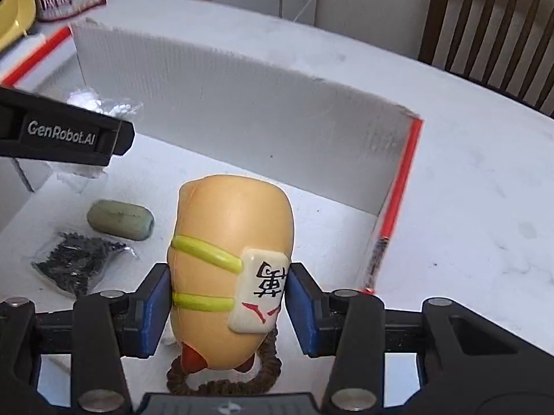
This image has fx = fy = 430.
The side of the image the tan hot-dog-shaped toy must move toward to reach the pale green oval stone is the left.
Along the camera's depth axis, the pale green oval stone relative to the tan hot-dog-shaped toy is farther.
